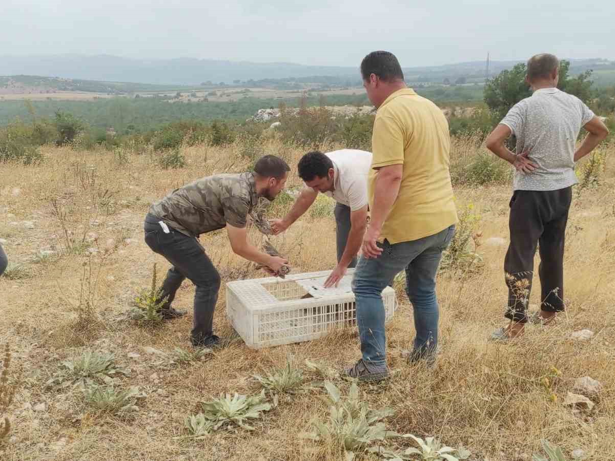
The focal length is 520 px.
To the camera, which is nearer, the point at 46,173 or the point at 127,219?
the point at 127,219

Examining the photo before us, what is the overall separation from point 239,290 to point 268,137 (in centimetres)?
975

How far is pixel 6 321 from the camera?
12.4 ft

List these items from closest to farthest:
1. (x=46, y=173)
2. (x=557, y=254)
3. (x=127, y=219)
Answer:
(x=557, y=254) → (x=127, y=219) → (x=46, y=173)

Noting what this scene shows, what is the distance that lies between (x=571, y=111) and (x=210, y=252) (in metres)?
3.47

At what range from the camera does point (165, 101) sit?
63.9 m

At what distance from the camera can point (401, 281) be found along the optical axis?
4.45 meters

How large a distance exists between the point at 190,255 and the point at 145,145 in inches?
383

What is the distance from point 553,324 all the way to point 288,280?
1.86 meters

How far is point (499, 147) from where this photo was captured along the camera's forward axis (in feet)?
10.3

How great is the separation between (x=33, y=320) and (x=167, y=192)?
4.34 meters

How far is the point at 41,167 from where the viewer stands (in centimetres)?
938

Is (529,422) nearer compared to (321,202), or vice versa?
(529,422)

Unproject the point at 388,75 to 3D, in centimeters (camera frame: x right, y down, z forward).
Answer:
(41, -78, 259)

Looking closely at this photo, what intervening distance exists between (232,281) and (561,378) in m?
2.21

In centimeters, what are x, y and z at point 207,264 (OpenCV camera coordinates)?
(-63, 21, 330)

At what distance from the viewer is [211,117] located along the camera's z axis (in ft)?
132

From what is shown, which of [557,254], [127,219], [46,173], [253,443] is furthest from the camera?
[46,173]

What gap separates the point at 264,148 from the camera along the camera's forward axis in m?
10.5

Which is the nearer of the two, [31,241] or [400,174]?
[400,174]

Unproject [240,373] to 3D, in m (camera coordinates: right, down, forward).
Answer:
(-0.40, 0.85, 3.10)

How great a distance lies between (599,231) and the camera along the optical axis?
5.44 m

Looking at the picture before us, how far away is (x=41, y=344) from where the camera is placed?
3471 millimetres
